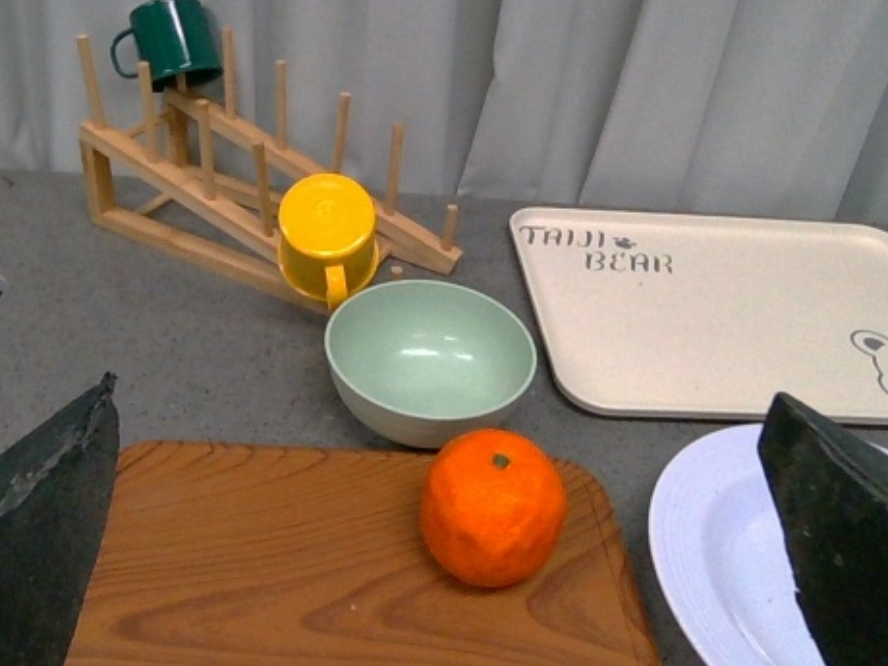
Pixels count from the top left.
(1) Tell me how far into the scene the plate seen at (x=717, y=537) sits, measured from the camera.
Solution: 43.3 centimeters
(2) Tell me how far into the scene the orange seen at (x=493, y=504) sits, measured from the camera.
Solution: 37.0 centimeters
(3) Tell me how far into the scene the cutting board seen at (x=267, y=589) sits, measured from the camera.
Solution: 39.8 centimeters
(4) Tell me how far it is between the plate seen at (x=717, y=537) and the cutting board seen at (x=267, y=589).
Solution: 25.3 centimeters
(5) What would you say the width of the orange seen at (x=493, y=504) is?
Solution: 7.0 centimeters
